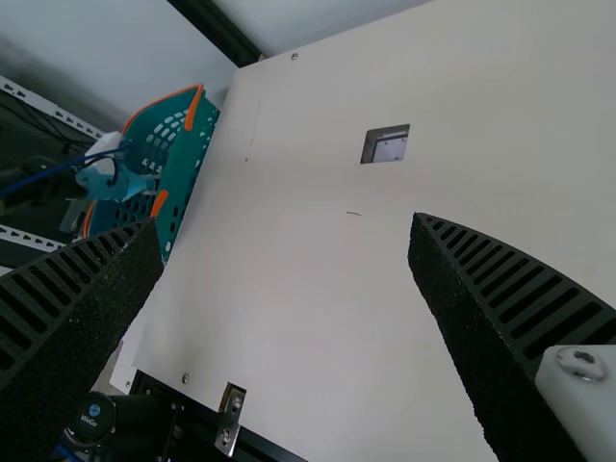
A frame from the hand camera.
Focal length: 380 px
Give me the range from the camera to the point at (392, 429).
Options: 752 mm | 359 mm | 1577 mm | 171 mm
359 mm
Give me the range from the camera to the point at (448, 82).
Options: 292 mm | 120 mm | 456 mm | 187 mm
456 mm
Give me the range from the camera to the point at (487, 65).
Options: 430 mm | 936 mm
430 mm
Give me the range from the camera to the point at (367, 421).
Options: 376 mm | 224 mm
376 mm
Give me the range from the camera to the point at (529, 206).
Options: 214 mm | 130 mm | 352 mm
352 mm
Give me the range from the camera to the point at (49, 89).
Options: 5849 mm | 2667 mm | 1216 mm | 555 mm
1216 mm
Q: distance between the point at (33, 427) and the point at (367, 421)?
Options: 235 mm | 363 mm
363 mm
